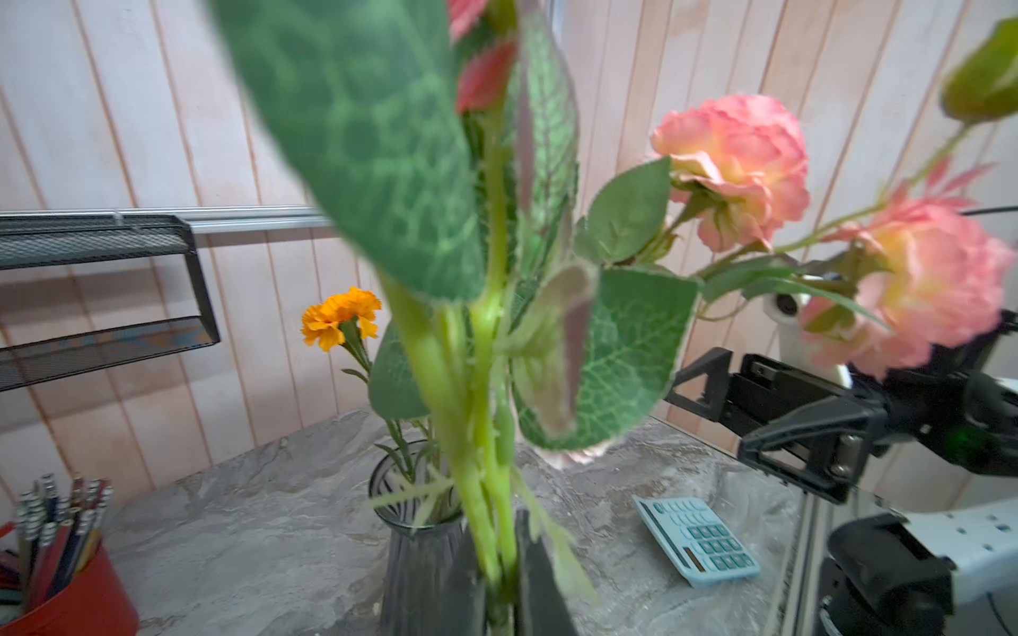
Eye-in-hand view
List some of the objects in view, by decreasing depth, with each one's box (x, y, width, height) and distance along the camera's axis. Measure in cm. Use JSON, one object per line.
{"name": "light blue calculator", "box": [633, 497, 127, 91], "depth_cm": 47.7}
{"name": "orange flower", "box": [302, 287, 80, 64], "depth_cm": 30.1}

